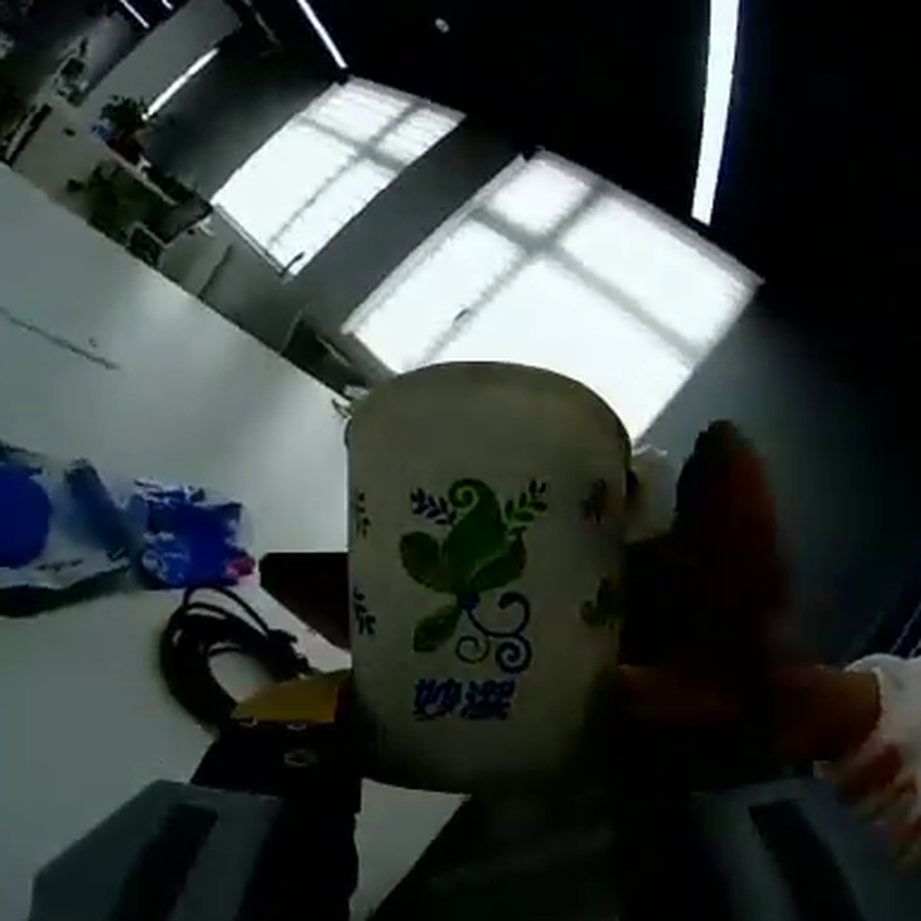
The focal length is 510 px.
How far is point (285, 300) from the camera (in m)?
3.247
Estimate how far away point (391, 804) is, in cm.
28.3
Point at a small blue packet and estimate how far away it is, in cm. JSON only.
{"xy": [190, 532], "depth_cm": 35.5}
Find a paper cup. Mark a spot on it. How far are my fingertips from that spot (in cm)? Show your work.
Where the fingertips would meet: pixel (475, 647), depth ≈ 12.4 cm
Paper cup: pixel (486, 577), depth ≈ 9.1 cm
Forward = object depth - fingertip depth = 9.1 - 12.4 = -3.3 cm
Right of the fingertips ≈ 0.3 cm
Down from the fingertips ≈ -2.7 cm
Straight-line distance = sqrt(forward^2 + right^2 + down^2) = sqrt((-3.3)^2 + 0.3^2 + (-2.7)^2) = 4.3 cm
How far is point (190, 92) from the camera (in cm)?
442.9
